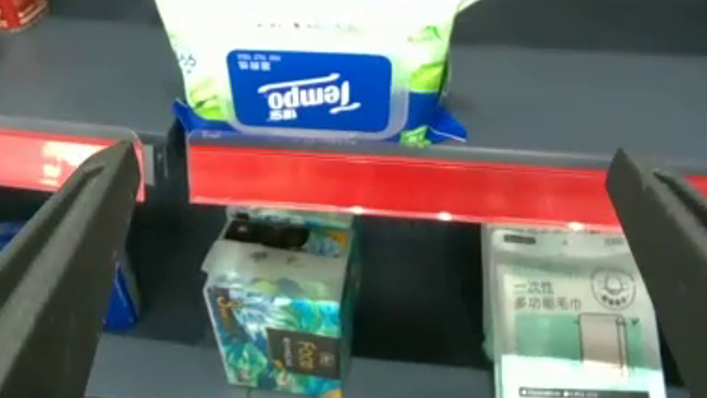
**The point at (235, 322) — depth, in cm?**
60.4cm

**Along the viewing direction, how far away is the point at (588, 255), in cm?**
72.5cm

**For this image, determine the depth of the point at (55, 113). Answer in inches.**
16.2in

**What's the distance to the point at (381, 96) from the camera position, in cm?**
36.4cm

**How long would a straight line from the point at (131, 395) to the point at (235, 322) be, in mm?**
187mm

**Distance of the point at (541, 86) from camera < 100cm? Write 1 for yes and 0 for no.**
1

